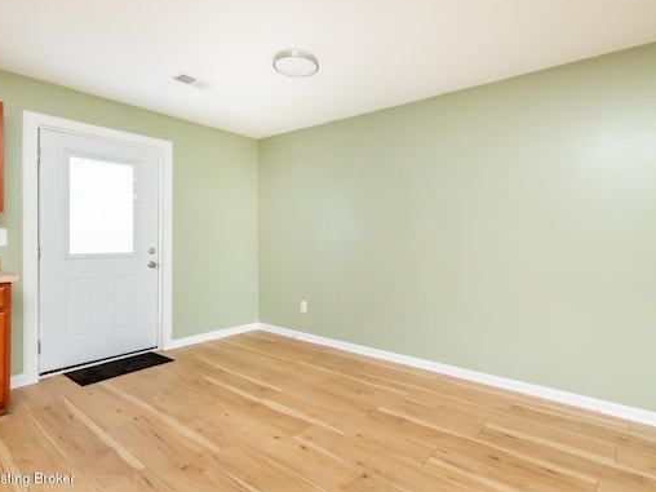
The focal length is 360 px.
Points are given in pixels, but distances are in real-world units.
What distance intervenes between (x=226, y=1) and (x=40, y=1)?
3.36ft

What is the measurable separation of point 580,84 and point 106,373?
4475mm

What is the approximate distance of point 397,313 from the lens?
3.49 m

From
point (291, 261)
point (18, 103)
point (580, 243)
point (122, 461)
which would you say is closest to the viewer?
point (122, 461)

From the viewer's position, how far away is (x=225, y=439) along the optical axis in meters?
2.24

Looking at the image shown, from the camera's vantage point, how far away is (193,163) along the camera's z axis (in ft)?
13.6

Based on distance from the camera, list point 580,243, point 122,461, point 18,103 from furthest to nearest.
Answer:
point 18,103, point 580,243, point 122,461

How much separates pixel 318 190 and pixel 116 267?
85.6 inches

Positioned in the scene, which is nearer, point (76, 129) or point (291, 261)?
point (76, 129)

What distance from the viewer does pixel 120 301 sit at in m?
3.69

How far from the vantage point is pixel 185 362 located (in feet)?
11.8

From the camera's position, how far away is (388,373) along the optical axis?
127 inches

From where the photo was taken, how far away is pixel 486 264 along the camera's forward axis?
292cm

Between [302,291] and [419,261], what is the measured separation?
5.17 feet

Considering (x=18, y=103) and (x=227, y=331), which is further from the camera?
(x=227, y=331)

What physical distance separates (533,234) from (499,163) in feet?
2.10

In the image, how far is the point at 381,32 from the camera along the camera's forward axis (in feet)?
7.37

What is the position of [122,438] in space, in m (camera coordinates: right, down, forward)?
(-1.23, 1.16, 2.28)

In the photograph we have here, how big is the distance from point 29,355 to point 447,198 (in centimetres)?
370

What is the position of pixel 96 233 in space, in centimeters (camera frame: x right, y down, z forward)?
(-213, -12, 351)

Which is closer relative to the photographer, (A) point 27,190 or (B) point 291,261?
(A) point 27,190

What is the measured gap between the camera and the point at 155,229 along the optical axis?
154 inches

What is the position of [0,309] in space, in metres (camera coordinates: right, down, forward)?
(-2.14, 0.42, 2.55)
